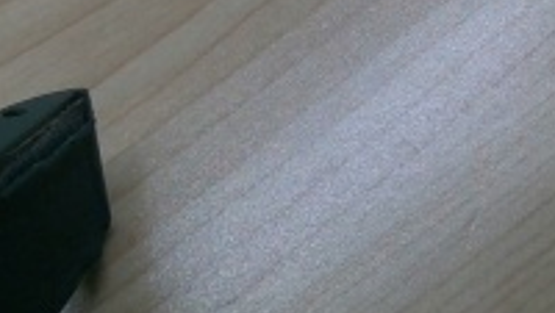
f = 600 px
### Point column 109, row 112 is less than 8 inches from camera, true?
yes

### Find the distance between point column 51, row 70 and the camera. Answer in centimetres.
That's 11.2 centimetres.

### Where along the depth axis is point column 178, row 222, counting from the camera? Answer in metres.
0.100 metres.

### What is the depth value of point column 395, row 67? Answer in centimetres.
Its depth is about 10.5 centimetres.

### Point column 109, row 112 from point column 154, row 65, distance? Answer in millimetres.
Around 11 millimetres, point to point.

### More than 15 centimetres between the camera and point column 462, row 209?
no

